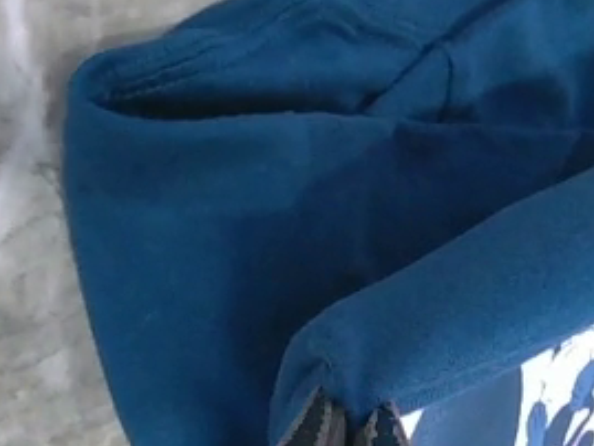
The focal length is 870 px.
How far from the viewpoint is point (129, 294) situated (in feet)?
0.681

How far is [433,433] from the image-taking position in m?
0.298

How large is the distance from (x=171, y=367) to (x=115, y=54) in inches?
2.96

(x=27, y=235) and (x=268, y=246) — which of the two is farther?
(x=268, y=246)

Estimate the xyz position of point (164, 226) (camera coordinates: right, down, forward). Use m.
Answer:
(-0.030, 0.001, 0.206)

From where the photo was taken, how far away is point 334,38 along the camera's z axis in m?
0.224

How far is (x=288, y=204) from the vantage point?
222 mm

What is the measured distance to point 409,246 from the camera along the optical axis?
24.3cm

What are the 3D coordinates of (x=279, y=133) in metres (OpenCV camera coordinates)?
(-0.004, -0.021, 0.215)

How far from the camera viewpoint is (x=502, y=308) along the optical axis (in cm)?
16.6

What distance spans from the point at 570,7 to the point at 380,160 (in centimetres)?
9.1

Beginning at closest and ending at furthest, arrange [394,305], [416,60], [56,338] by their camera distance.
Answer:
1. [394,305]
2. [56,338]
3. [416,60]

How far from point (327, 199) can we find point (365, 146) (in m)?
0.018

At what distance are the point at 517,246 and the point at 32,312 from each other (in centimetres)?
11.0

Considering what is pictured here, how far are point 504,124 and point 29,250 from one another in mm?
144

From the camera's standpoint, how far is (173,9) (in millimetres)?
201

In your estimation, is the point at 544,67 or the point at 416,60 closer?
the point at 416,60

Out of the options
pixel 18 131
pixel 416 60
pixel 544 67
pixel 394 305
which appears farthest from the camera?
pixel 544 67

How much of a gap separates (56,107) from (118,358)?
0.061 meters

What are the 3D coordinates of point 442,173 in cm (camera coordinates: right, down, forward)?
(4.2, -1.4, 24.9)

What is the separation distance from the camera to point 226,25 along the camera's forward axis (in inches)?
8.12

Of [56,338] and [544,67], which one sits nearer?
[56,338]

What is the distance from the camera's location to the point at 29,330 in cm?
20.3
